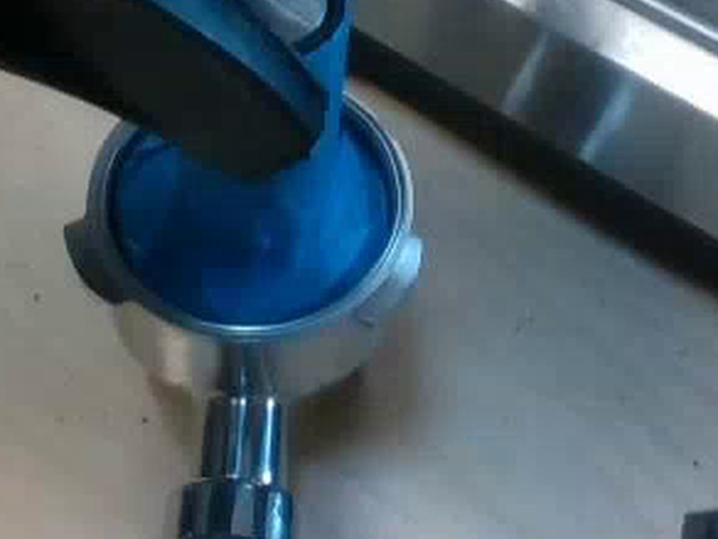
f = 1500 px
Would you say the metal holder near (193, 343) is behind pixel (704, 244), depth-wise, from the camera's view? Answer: no
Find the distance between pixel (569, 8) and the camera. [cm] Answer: approx. 32.5 cm
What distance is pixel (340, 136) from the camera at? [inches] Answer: approx. 10.0 in
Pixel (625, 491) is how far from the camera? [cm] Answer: approx. 31.6 cm
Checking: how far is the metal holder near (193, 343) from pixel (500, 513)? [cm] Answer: approx. 8.2 cm
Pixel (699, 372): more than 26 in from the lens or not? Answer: no
